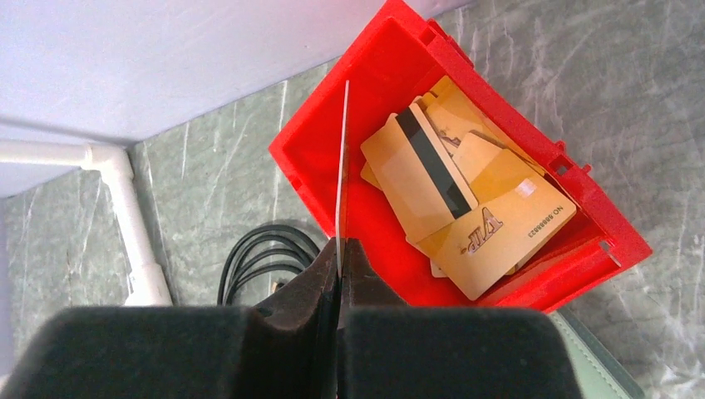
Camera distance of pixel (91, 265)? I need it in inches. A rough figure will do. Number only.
21
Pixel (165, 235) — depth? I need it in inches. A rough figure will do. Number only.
17
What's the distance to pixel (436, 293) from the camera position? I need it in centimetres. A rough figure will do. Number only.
23
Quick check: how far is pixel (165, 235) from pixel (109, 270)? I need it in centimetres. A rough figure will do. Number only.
15
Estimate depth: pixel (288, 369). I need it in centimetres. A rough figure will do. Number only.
5
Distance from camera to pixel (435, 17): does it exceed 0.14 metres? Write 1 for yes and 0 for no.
1
